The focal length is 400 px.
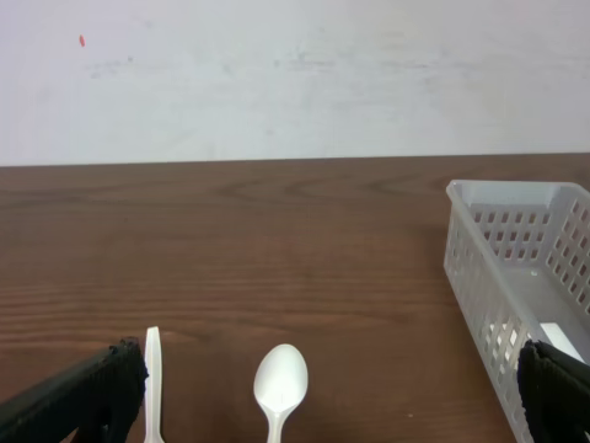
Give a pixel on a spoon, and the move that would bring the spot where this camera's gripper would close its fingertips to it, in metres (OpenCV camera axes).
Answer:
(279, 387), offset (-0.017, 0.080, 0.181)

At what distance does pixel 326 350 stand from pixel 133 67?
43.5cm

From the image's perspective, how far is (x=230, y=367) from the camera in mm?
297

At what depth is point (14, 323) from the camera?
33.9 cm

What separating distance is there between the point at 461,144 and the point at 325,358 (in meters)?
0.450

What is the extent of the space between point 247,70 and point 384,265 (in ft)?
1.044

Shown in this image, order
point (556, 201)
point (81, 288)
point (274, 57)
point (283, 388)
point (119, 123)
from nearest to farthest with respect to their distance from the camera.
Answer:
1. point (283, 388)
2. point (556, 201)
3. point (81, 288)
4. point (274, 57)
5. point (119, 123)

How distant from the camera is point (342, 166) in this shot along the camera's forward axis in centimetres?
58.8

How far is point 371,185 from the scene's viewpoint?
1.773 feet

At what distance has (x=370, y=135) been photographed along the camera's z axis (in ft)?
1.943

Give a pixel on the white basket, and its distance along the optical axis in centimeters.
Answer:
[570,293], 33.2 centimeters

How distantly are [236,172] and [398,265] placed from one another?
0.280 meters

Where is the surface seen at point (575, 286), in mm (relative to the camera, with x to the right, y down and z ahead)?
(249, 57, 332)

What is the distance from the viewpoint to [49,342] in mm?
321

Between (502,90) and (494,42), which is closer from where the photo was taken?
(494,42)

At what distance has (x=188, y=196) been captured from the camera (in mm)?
515

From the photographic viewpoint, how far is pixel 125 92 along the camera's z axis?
0.544 m

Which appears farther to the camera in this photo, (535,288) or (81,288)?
(81,288)

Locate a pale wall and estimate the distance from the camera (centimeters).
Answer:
[325, 74], 54.1 centimeters

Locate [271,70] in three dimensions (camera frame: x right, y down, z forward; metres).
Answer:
(-0.031, -0.201, 0.535)
